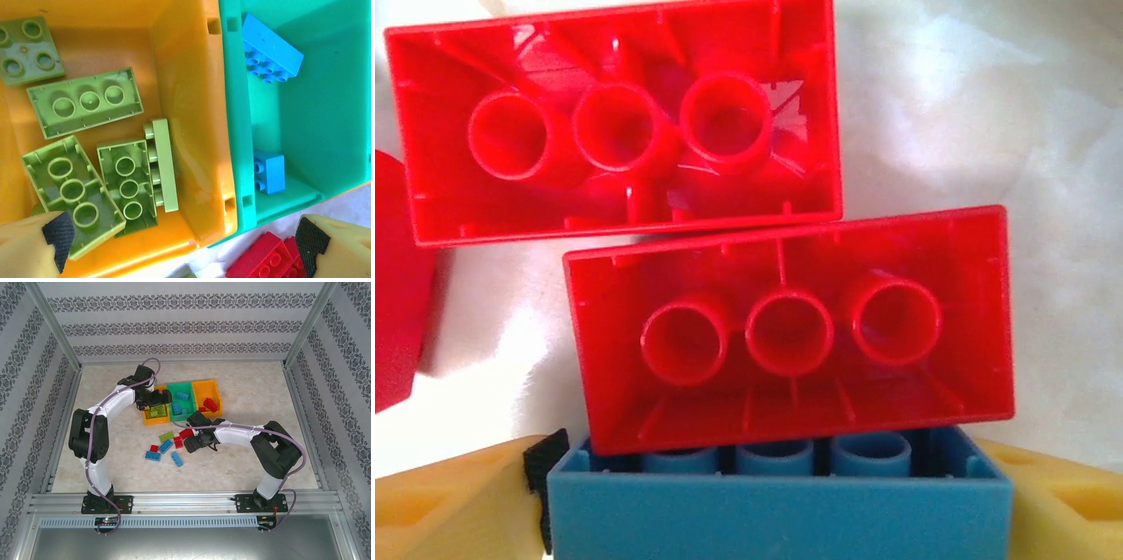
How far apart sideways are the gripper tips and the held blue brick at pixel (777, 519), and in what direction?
right by 0.3 centimetres
